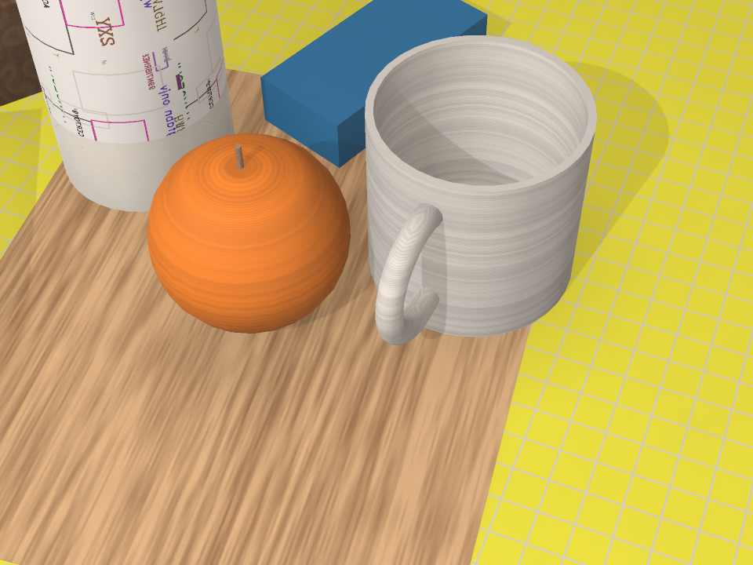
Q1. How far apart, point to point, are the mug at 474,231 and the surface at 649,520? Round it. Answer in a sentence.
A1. Going straight from the mug at 474,231 to the surface at 649,520 covers 0.12 meters.

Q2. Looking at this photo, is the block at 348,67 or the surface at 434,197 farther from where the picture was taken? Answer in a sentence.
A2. When the block at 348,67 and the surface at 434,197 are compared by camera distance, the farther is the block at 348,67.

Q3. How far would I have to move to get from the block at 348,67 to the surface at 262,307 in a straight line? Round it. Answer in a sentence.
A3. The actual distance between the block at 348,67 and the surface at 262,307 is close to 0.15 meters.

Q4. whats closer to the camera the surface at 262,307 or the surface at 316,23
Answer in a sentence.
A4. Looking at the surface at 262,307 and the surface at 316,23, what sits nearer the lens is the surface at 262,307.

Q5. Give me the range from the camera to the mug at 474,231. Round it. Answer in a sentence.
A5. The image puts the mug at 474,231 at a depth of 0.43 meters.

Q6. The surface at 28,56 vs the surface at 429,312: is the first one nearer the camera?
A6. No.

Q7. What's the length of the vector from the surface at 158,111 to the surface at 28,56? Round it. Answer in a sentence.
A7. The distance of the surface at 158,111 from the surface at 28,56 is about 0.11 meters.

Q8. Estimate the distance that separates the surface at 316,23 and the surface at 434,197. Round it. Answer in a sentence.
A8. distance from the surface at 316,23 to the surface at 434,197 is roughly 0.21 meters

